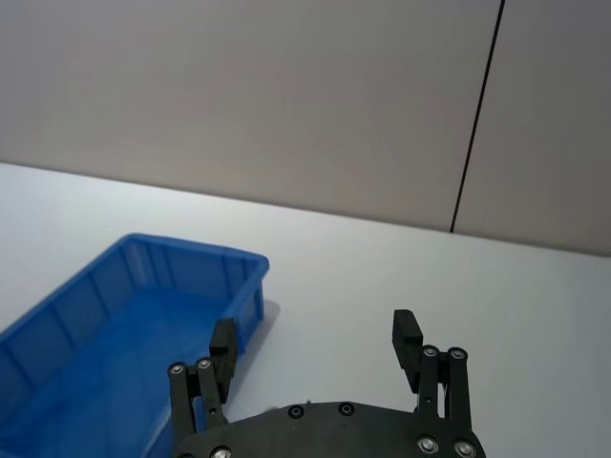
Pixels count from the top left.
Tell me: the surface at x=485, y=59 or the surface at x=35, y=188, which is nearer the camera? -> Pretty sure it's the surface at x=485, y=59.
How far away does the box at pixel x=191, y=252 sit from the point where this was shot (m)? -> Roughly 0.41 m from the viewpoint.
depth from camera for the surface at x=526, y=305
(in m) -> I'd estimate 0.42 m.
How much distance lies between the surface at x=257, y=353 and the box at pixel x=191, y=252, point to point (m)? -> I'd say 0.13 m.
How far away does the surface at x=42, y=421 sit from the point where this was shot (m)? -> Around 0.31 m.
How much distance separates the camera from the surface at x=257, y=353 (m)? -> Its depth is about 0.37 m.
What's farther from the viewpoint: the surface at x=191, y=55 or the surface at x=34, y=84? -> The surface at x=34, y=84 is further.
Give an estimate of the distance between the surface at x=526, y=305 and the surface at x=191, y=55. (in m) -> Roughly 0.55 m in a straight line.
